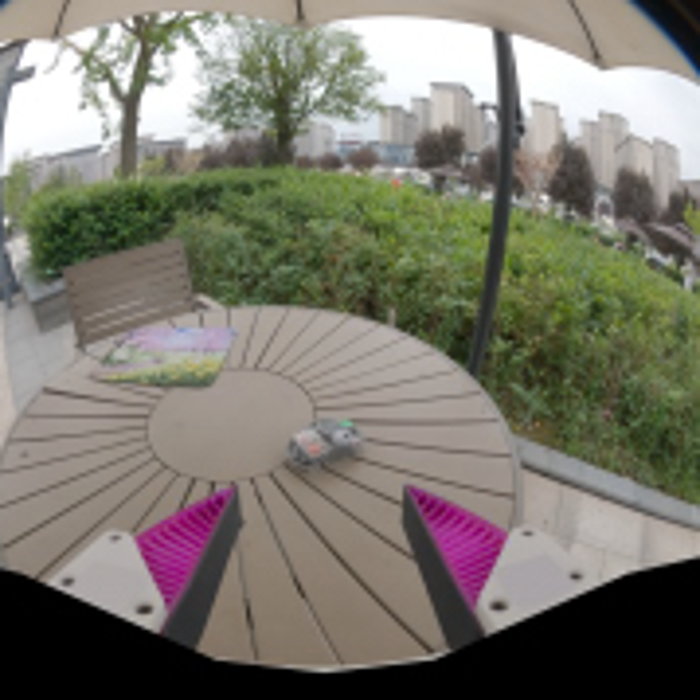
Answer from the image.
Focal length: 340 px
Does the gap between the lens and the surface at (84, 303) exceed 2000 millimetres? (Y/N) N
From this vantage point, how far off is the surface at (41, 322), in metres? 2.106
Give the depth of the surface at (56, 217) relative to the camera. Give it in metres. 2.158
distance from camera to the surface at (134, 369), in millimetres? 551
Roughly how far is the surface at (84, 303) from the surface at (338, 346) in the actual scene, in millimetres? 938
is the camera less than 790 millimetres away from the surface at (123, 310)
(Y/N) N
